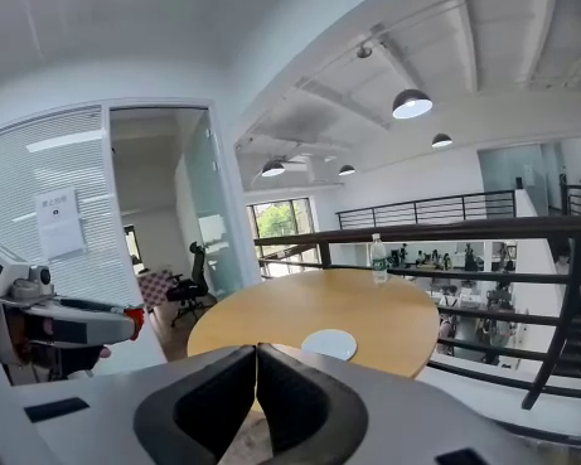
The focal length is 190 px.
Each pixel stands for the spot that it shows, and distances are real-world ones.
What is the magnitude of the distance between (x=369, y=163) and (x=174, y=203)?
619.1 cm

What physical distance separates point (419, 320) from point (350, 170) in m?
6.552

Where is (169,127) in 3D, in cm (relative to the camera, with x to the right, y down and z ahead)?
(-208.9, -193.5, 276.0)

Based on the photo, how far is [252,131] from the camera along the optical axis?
4262 millimetres

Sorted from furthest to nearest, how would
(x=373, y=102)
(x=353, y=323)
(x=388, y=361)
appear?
(x=373, y=102) → (x=353, y=323) → (x=388, y=361)

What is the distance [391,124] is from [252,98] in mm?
5889

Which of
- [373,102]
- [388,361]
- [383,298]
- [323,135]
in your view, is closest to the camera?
[388,361]

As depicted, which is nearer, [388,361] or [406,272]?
[388,361]

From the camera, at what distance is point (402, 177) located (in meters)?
5.710

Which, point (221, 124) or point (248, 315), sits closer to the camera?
point (248, 315)

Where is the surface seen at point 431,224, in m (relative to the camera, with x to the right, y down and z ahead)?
(0.674, -0.044, 0.821)

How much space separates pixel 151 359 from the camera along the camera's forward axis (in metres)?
1.051

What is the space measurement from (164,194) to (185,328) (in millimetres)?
2626

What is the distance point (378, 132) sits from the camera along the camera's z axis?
5.868m

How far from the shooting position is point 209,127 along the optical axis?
1.607 m

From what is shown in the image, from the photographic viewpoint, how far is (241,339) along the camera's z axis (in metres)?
0.585

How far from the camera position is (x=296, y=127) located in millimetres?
4794

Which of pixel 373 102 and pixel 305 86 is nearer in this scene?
pixel 305 86

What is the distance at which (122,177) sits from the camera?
2.656m

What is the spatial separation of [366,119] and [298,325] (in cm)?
575.1

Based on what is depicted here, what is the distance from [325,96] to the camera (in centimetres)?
352.5

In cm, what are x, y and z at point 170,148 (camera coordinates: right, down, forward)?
(-234.3, -176.0, 320.2)

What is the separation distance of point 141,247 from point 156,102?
9.338 feet
